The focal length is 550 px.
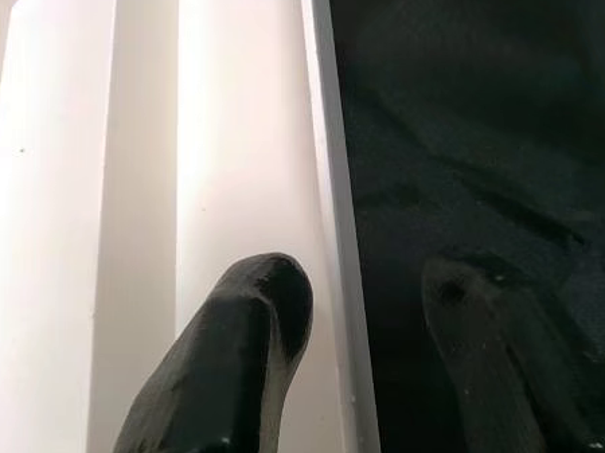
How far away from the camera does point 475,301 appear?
0.077 metres

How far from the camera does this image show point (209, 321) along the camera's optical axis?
73 millimetres

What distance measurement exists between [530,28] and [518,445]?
0.129 metres

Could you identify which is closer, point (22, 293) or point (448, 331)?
point (448, 331)

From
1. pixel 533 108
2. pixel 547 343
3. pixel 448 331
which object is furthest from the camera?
pixel 533 108

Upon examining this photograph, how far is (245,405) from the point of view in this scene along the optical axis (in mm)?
60

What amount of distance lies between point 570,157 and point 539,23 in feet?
0.143

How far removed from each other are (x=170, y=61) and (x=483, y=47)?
9.6 centimetres

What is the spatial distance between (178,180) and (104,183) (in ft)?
0.075

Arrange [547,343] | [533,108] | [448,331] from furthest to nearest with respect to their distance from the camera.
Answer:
[533,108]
[448,331]
[547,343]

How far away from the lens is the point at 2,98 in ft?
0.655

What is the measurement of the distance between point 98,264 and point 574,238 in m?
0.126

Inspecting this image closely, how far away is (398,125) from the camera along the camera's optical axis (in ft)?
0.504

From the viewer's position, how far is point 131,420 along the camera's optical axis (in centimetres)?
6.4

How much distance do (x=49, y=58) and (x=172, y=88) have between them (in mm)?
55

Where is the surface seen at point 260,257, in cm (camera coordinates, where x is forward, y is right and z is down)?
(9.5, -0.7, 0.5)

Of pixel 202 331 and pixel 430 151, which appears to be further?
pixel 430 151

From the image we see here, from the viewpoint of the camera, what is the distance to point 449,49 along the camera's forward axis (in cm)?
15.8

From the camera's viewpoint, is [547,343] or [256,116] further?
[256,116]

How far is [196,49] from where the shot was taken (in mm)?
175

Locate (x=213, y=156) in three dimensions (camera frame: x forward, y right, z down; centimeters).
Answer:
(16.2, -2.6, -2.0)

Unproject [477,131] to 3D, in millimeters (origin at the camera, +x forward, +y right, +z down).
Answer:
(147, 48, -26)

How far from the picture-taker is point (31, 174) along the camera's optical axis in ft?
0.594
